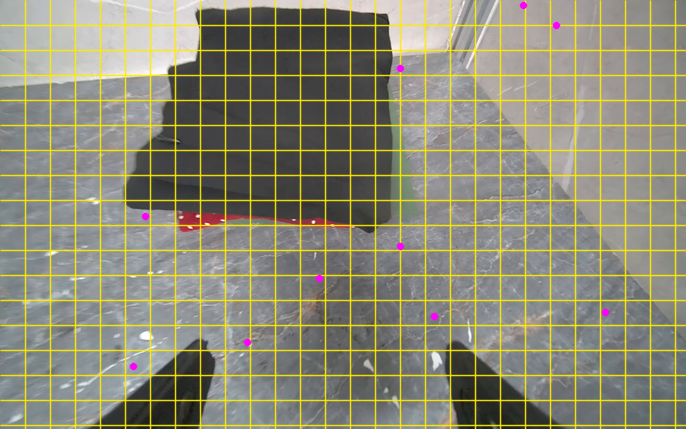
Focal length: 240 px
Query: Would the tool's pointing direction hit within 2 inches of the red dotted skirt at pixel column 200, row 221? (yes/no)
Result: no
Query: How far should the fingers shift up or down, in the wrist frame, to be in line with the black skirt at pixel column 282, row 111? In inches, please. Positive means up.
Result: 2.8
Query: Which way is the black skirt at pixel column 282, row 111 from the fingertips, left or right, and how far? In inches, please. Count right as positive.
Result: -1.7
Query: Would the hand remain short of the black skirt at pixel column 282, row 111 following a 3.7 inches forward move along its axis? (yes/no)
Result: yes
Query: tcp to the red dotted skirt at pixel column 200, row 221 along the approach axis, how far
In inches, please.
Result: 5.1
